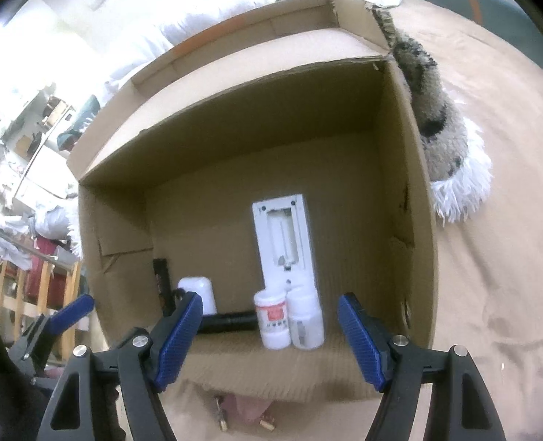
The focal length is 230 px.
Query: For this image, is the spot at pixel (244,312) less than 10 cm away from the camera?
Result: No.
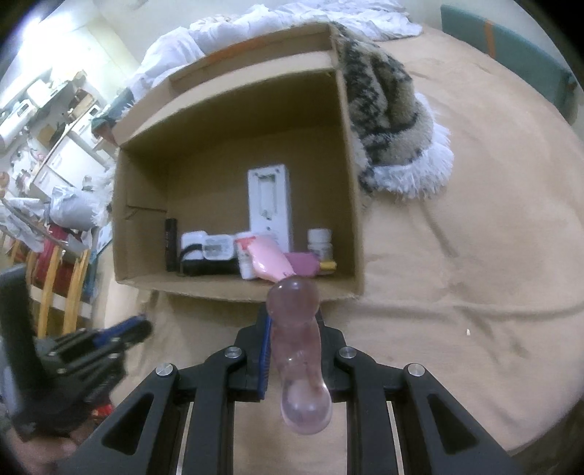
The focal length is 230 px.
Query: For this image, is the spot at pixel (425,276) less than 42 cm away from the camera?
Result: Yes.
